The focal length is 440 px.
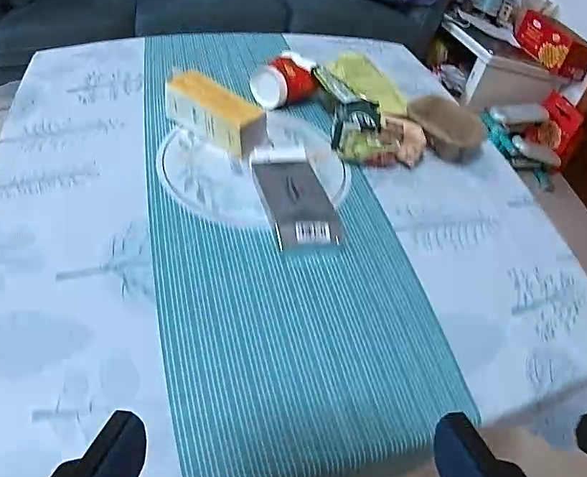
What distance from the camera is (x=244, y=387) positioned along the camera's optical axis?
0.29 meters

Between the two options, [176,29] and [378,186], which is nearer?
[378,186]

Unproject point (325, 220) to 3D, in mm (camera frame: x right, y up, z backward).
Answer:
(28, 16, -384)

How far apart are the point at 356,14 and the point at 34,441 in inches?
71.89

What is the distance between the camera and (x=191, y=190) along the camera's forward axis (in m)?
0.41

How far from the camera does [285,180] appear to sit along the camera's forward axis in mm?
410

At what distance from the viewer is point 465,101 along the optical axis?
1829 mm

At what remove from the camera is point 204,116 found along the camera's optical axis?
0.44m

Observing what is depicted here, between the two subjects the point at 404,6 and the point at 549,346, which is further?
the point at 404,6

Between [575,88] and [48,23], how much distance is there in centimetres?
231.3

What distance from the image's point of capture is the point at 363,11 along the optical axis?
1.67 m

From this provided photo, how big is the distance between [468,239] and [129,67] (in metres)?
0.50

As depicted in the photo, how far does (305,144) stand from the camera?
0.49m

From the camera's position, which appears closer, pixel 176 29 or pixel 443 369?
pixel 443 369

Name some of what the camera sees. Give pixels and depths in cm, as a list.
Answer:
- yellow box (212, 113): 43.0 cm
- bench (53, 272): 32.7 cm
- grey flat carton (299, 196): 39.9 cm
- red paper cup (284, 82): 50.5 cm

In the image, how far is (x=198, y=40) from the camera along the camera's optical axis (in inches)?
25.41

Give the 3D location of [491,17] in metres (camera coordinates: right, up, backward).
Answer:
(1.024, 1.189, -1.945)

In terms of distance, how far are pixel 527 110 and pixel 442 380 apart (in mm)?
1911
